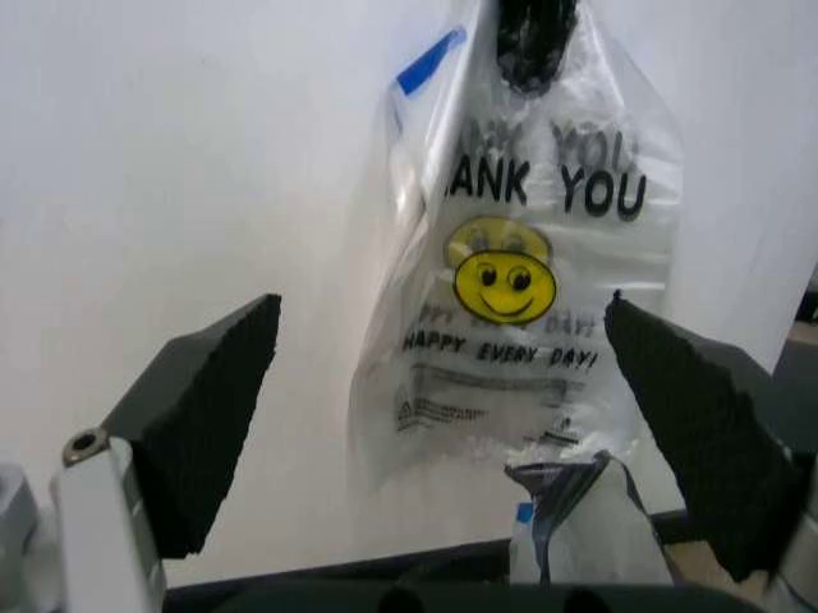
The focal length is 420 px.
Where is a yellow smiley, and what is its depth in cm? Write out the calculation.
Pixel: (504, 286)
Endpoints: (455, 278), (544, 263)
Apparent span = √((544 − 455)² + (278 − 263)²) = 90 px
True span ≈ 9.2 cm
Distance = focal length × true span / apparent span = 420 × 9.2 / 90 = 42.9 cm
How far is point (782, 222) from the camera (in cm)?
53.9
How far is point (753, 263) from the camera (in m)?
0.548
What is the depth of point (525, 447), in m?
0.484
